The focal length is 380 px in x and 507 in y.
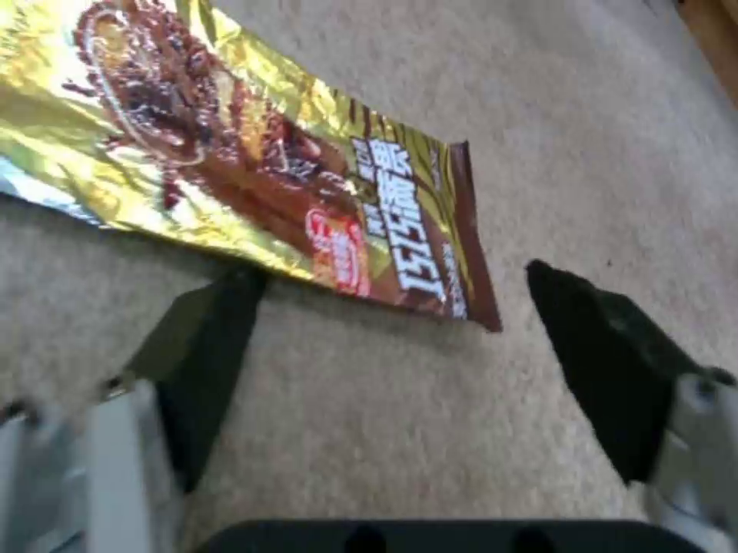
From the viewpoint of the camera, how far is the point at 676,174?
29.6 centimetres

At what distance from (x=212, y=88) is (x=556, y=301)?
12.3 centimetres

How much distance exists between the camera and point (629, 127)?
292 millimetres

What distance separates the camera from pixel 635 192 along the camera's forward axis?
9.92 inches

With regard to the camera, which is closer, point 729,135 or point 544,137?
point 544,137

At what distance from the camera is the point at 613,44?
35.8 cm

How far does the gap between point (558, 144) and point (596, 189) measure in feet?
0.103

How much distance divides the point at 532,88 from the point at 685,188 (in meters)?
0.154

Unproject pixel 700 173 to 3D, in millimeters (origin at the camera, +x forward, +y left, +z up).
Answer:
(322, -288, 68)

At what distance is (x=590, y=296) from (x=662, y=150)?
10.88 inches

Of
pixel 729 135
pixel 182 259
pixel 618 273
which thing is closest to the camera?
pixel 182 259

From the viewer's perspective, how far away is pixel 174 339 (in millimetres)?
84

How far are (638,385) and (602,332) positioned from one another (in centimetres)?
1.4

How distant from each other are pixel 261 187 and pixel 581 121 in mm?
239

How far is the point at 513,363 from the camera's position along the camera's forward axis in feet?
0.501

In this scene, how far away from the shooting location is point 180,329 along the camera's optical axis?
8.6 cm

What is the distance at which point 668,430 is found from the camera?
0.081 metres

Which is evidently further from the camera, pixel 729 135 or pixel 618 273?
pixel 729 135

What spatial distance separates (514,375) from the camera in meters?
0.151

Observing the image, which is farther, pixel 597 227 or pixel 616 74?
pixel 616 74

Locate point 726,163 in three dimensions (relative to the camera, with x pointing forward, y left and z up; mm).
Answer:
(364, -350, 84)

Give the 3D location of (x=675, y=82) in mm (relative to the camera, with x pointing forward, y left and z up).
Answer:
(394, -326, 157)

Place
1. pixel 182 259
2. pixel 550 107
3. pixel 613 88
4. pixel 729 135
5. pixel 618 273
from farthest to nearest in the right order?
pixel 729 135
pixel 613 88
pixel 550 107
pixel 618 273
pixel 182 259
